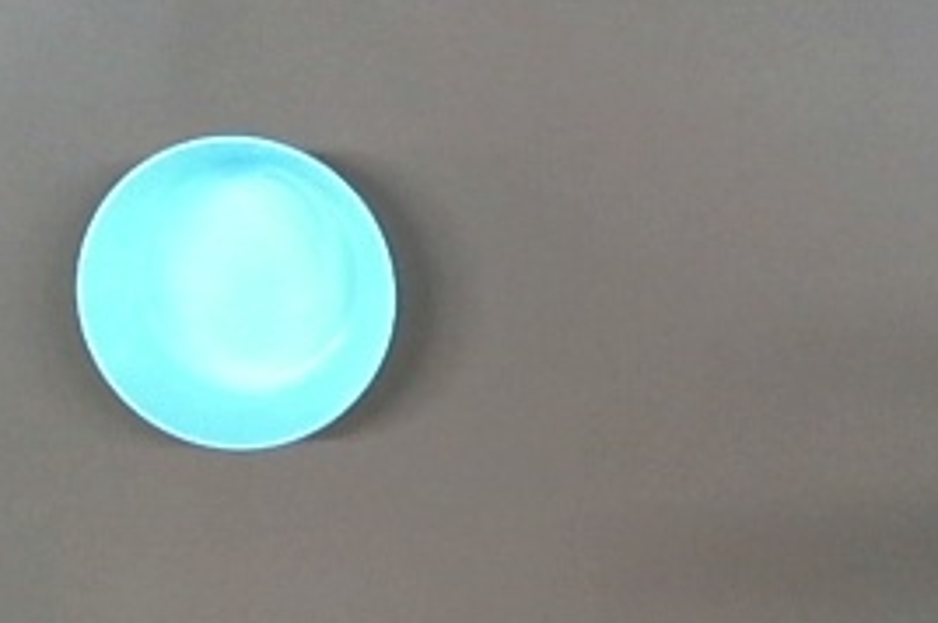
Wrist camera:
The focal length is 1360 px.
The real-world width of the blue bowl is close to 4.8 inches.
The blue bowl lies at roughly 21.7 inches from the camera.
